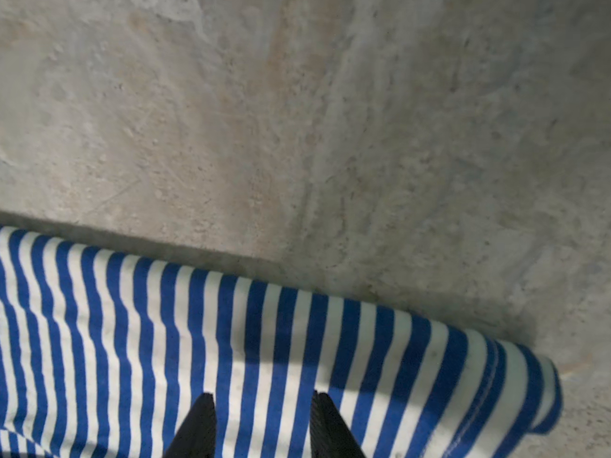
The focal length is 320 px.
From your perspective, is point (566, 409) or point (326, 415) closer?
point (326, 415)

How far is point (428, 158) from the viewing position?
3.53 inches

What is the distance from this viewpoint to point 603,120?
8.6 centimetres

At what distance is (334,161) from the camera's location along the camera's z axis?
9.1 cm

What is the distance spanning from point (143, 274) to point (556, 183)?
11.8 cm

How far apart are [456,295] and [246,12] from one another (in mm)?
94

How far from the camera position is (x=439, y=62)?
8.3 cm

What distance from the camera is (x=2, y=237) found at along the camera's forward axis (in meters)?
0.098

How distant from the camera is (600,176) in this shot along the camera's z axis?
0.293 feet

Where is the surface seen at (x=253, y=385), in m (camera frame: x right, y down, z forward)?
(-0.018, 0.050, 0.107)

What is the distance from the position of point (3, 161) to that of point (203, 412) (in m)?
0.103

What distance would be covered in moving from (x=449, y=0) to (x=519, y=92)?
1.04 inches

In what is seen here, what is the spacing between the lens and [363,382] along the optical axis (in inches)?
4.04

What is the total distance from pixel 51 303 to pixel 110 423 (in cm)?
5.3

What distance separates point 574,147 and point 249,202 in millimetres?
82

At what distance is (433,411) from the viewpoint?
101mm

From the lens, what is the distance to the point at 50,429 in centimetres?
12.3

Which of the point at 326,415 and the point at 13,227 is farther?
the point at 13,227

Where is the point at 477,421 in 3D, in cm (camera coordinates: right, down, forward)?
(4.8, 5.2, 9.9)

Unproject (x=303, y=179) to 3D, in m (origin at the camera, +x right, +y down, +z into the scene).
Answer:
(-0.001, -0.013, 0.092)
